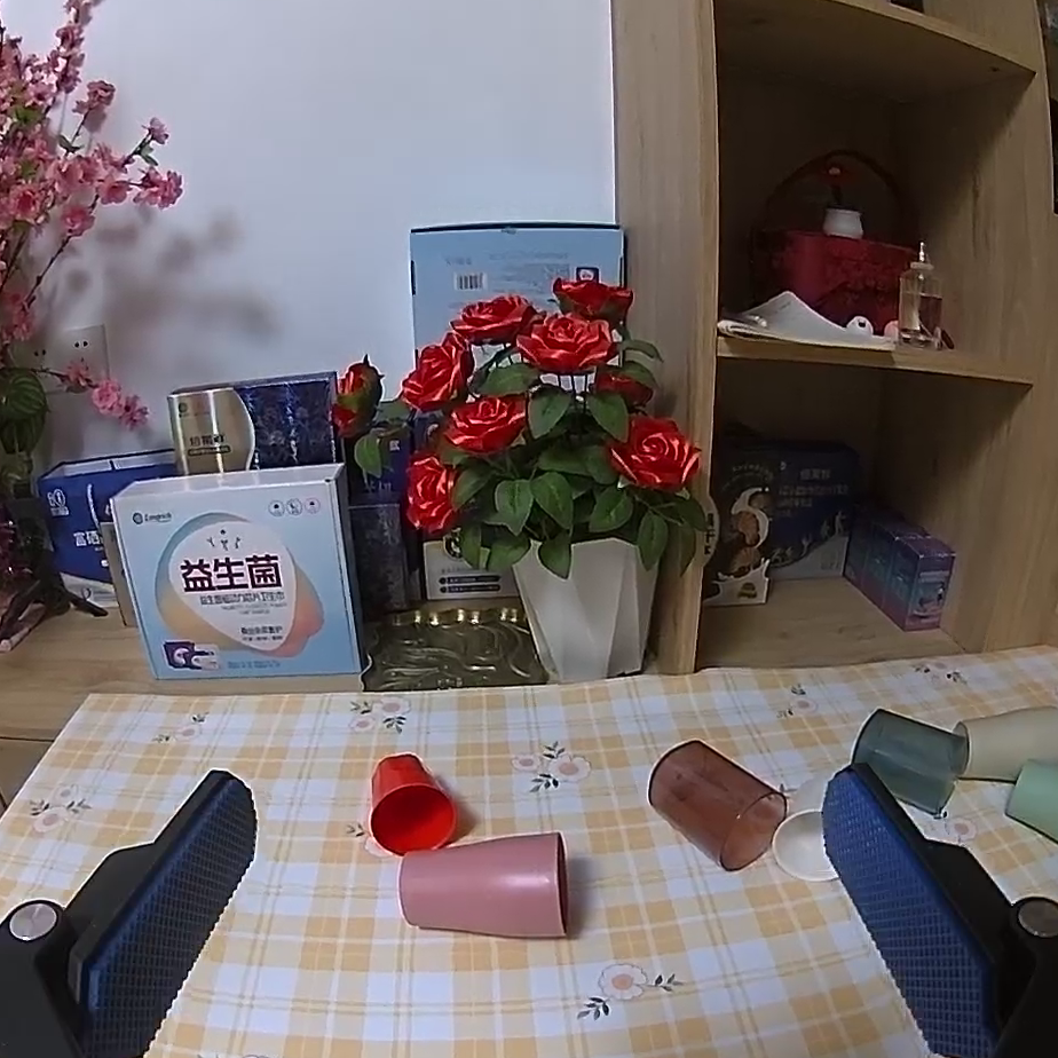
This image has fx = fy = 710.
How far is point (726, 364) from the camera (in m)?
0.96
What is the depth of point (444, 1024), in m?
0.36
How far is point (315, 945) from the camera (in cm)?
41.7
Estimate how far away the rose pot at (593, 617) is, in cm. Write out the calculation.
True size ≈ 13.3 cm
Edge pixels: (529, 622), (653, 599)
Size in pixels = √((653 - 529)² + (622 - 599)²) = 126 px
Depth = focal length · true size / size in pixels = 710 · 13.3 / 126 = 74.9 cm
